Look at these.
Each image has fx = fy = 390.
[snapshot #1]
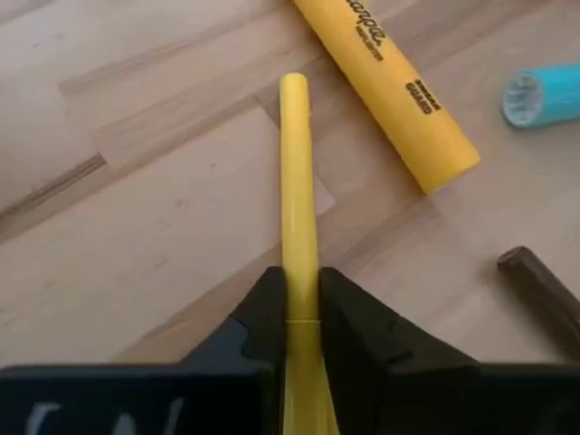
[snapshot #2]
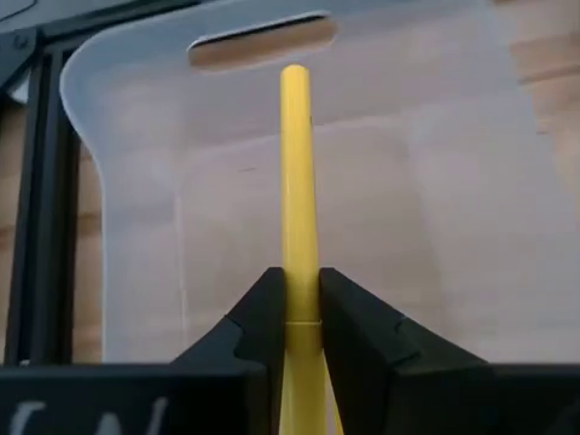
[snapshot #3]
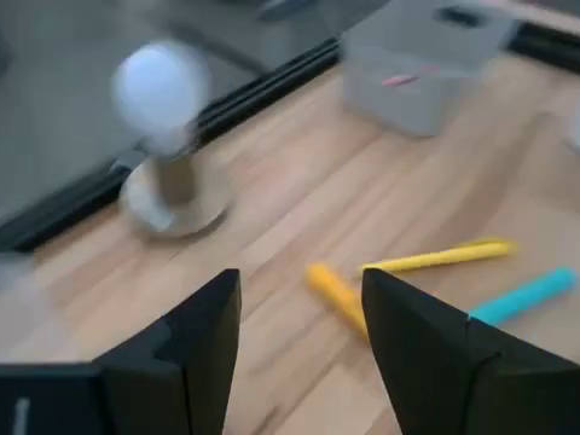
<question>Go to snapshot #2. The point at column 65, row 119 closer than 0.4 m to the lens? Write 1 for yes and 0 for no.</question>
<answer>1</answer>
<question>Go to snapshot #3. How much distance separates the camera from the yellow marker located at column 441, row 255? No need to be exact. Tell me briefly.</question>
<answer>Maybe 0.33 m.</answer>
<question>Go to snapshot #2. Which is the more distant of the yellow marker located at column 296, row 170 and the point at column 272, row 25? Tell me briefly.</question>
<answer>the point at column 272, row 25</answer>
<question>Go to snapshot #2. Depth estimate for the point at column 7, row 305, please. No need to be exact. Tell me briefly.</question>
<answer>It's 0.19 m away.</answer>
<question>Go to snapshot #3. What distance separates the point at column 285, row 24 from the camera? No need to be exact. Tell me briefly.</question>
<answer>Around 2.59 m.</answer>
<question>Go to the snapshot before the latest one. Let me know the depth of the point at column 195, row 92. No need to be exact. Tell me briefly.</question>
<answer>Its depth is about 0.21 m.</answer>
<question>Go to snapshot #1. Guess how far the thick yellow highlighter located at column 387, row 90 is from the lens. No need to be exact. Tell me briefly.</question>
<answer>Depth: 0.12 m.</answer>
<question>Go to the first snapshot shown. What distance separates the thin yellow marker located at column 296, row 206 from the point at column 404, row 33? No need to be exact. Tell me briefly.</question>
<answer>That's roughly 0.08 m.</answer>
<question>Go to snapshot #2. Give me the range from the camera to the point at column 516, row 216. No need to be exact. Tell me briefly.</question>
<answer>Around 0.17 m.</answer>
